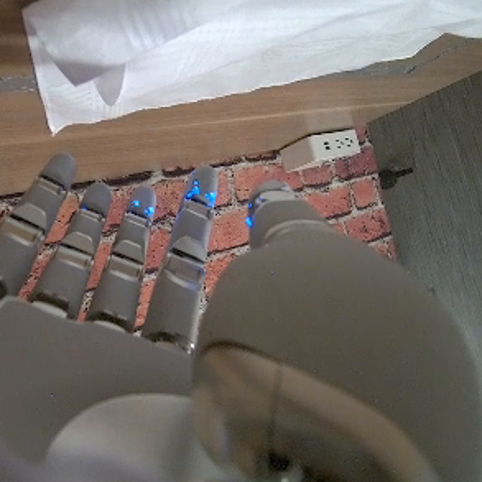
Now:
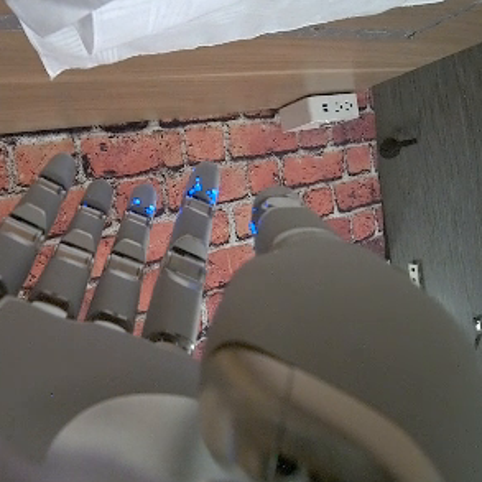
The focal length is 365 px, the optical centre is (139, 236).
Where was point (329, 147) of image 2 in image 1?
[334, 183]
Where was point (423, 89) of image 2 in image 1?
[411, 120]
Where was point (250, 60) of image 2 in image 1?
[254, 104]
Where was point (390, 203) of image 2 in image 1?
[395, 232]
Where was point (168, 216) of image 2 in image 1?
hidden
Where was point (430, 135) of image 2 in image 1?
[424, 164]
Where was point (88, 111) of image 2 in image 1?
[91, 166]
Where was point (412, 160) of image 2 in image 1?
[409, 188]
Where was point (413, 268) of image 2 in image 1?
hidden
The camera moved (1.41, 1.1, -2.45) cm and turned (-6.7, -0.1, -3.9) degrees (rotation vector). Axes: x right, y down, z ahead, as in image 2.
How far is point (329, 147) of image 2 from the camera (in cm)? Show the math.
Match in image 1: (334, 183)
Lens distortion: small, but non-square pixels can throw off triangulation
Depth: about 82.1 cm
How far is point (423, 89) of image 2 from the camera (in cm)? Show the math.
Match in image 1: (411, 120)
Lens distortion: small, but non-square pixels can throw off triangulation
Depth: about 161.1 cm
